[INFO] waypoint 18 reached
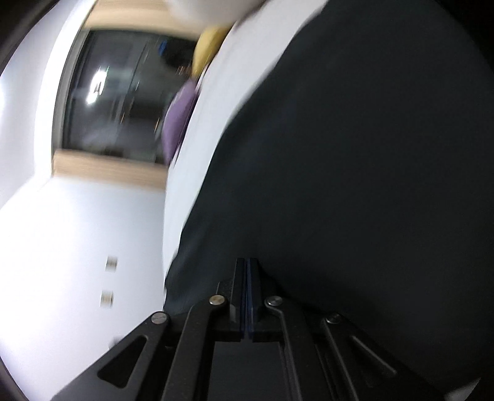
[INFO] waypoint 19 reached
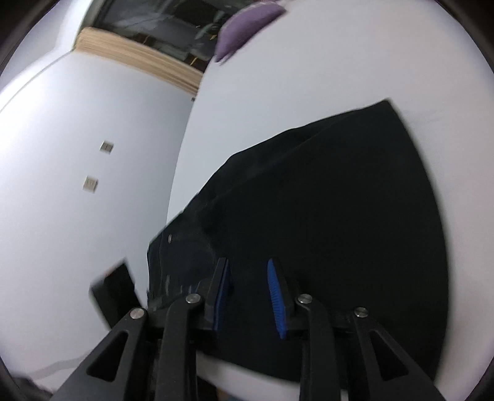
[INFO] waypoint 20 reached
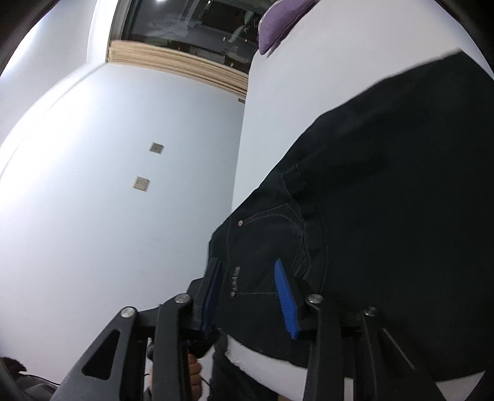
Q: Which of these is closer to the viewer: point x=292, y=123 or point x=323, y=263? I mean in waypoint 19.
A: point x=323, y=263
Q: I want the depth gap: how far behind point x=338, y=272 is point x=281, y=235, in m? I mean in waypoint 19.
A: 0.047
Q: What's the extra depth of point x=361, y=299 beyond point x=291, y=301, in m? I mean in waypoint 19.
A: 0.026
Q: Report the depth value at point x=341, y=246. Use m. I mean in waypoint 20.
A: 0.140
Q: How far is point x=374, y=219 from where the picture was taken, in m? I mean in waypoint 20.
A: 0.116
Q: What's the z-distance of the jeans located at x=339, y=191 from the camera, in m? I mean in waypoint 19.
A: 0.144
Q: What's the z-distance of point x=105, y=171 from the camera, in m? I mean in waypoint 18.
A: 2.078
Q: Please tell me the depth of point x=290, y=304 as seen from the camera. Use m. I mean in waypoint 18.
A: 0.079
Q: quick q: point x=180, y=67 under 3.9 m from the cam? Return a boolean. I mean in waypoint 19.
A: True
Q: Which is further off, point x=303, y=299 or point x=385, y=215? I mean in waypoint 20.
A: point x=385, y=215
